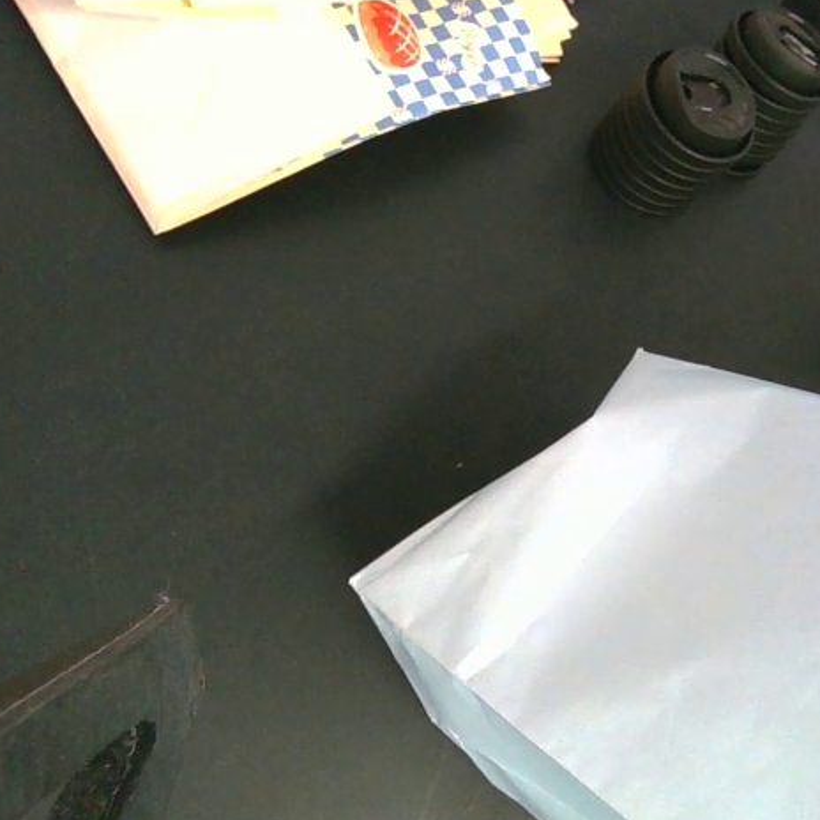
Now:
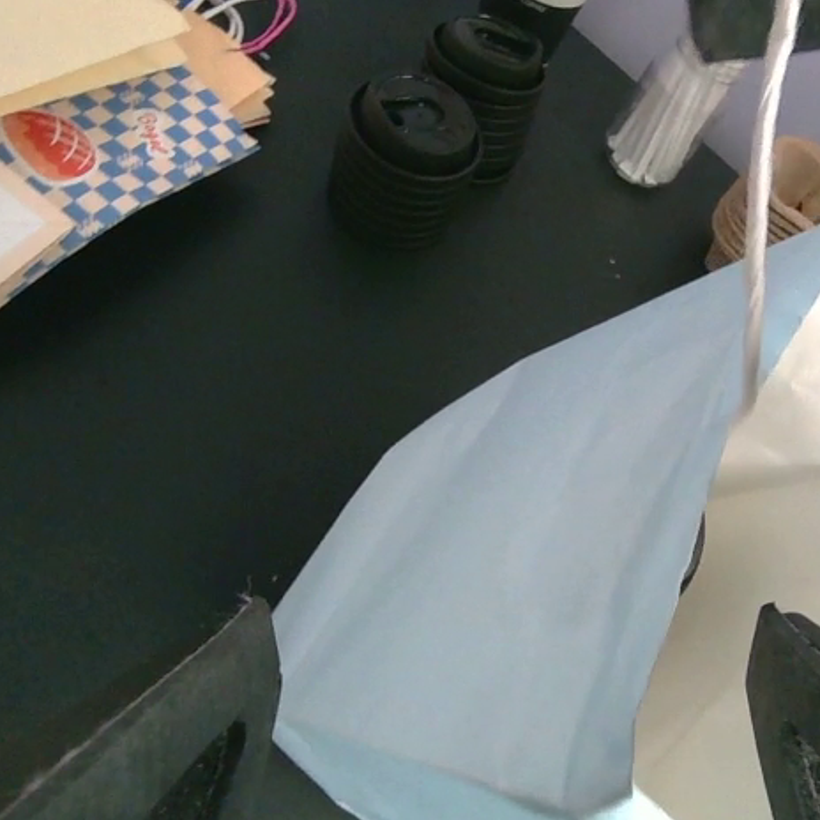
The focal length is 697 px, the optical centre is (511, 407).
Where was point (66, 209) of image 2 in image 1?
[388, 94]
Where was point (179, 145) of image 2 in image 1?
[488, 63]
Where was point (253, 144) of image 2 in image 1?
[546, 79]
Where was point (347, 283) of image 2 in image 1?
[586, 229]
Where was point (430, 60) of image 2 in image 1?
[726, 44]
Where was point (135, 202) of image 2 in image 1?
[441, 103]
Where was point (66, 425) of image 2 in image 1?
[332, 276]
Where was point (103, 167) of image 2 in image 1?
[424, 65]
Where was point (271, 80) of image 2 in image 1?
[574, 24]
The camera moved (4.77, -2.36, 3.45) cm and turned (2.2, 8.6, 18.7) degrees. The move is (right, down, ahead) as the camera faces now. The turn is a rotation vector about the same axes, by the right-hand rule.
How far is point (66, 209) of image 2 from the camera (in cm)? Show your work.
Same point in image 1: (388, 94)
Lens distortion: small
Corrected for the turn = (388, 94) rotated by (-2.2, -8.6, -18.7) degrees = (186, 185)
Shift in x = 186 - 66 = 120 px
Pixels from centre = 186 - 511 = -325 px
Depth = (focal length * move right - pixels from centre * move ahead) / shift = (697 * 4.77 - (-325) * 3.45) / 120 = (3324.69 - (-1121.25)) / 120 = 4445.94 / 120 = 37.0 cm
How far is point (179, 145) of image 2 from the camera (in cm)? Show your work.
Same point in image 1: (488, 63)
Lens distortion: small
Corrected for the turn = (488, 63) rotated by (-2.2, -8.6, -18.7) degrees = (278, 129)
Shift in x = 278 - 179 = 99 px
Pixels from centre = 278 - 511 = -233 px
Depth = (focal length * move right - pixels from centre * move ahead) / shift = (697 * 4.77 - (-233) * 3.45) / 99 = (3324.69 - (-803.85)) / 99 = 4128.54 / 99 = 41.7 cm
